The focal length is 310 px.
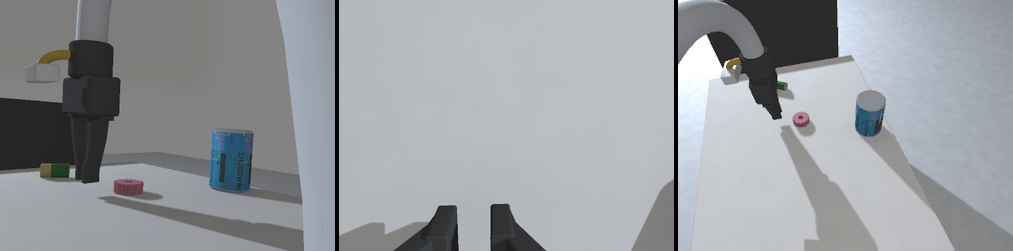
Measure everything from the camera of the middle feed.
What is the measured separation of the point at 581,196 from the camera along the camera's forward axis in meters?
0.170

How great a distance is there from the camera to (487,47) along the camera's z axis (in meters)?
0.155

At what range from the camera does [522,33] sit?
0.155 meters

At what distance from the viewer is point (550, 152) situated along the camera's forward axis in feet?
0.542

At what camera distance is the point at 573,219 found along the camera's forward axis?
0.564 feet

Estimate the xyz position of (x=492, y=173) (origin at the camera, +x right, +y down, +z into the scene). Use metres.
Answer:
(-0.008, 0.025, 0.165)

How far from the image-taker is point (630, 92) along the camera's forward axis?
6.42 inches

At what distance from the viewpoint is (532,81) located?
159mm

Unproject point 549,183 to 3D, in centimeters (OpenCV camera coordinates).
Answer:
(2.3, 3.1, 16.8)

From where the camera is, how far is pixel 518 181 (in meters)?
0.167

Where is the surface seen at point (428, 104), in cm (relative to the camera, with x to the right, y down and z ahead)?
(-4.0, -1.1, 15.7)

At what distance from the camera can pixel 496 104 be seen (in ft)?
0.523
